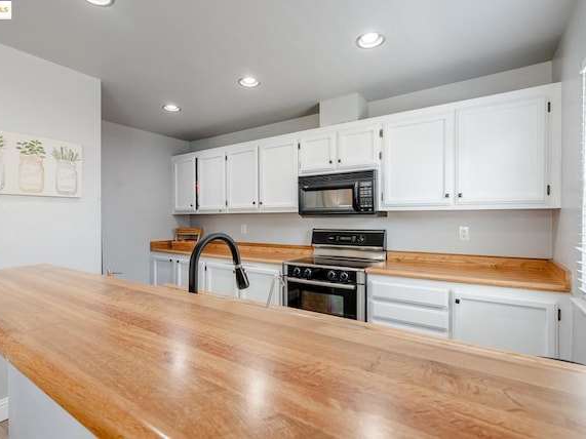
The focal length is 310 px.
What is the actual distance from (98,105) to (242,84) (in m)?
1.24

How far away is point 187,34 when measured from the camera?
1.98 metres

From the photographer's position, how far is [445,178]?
2539mm

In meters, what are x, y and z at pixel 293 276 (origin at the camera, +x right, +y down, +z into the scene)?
(0.00, 0.53, 2.89)

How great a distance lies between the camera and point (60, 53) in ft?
7.10

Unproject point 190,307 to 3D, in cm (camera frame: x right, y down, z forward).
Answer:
(-26, 22, 78)

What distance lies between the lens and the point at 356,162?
9.52 feet

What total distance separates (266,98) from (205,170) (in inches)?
55.7

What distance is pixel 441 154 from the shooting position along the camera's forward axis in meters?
2.56

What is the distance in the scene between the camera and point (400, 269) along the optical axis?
8.38 feet

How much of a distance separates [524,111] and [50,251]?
3619mm

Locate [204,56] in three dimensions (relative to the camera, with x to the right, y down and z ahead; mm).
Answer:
(-656, -1202, 2263)

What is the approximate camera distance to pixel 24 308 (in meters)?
0.73

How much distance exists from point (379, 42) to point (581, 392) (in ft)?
7.32

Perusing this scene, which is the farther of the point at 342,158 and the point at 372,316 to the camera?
the point at 342,158

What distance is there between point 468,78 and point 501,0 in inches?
39.6

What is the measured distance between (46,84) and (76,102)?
0.70 feet

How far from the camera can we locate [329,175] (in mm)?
3033

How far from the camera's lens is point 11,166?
2.07 metres

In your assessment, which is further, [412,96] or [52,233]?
[412,96]

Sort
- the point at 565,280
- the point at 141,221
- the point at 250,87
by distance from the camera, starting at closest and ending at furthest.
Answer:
1. the point at 565,280
2. the point at 250,87
3. the point at 141,221

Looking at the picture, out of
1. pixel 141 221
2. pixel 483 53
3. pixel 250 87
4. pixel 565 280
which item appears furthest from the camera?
pixel 141 221

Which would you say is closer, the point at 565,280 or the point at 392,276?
the point at 565,280
